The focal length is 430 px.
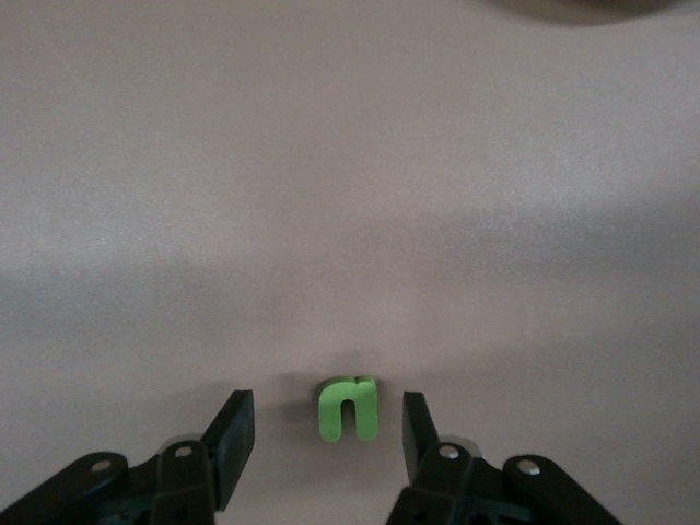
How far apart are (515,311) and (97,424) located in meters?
0.179

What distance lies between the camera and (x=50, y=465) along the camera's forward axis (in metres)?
0.174

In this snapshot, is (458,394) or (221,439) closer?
(221,439)

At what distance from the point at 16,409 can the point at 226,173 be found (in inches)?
5.11

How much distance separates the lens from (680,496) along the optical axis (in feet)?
0.592

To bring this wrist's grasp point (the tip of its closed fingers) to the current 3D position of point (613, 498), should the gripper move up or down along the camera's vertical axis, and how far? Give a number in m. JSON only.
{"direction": "down", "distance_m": 0.037}

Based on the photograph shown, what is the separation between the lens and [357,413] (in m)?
0.168

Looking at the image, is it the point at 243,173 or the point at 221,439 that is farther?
the point at 243,173

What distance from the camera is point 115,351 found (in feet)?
0.564

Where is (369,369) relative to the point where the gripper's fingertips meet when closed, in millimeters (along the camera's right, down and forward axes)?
(17, -20, 10)

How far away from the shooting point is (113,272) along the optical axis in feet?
0.558

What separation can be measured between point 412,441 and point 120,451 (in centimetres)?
12.5

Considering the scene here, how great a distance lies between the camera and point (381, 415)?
0.578 feet

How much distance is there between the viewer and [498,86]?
169 mm

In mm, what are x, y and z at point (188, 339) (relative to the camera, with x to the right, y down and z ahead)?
(-67, 30, 172)

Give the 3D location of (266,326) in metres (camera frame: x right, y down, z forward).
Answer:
(-0.035, 0.024, 0.173)

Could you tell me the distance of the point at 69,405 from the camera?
173mm

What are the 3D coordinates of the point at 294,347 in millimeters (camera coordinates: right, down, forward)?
(-24, 33, 173)

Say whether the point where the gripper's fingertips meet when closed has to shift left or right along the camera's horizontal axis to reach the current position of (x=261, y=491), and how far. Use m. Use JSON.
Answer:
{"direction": "left", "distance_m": 0.028}

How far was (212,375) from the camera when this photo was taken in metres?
0.173

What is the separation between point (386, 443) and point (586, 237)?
119mm

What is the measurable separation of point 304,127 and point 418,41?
0.057 meters

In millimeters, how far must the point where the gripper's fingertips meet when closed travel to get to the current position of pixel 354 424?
17

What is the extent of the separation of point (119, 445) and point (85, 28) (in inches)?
6.59
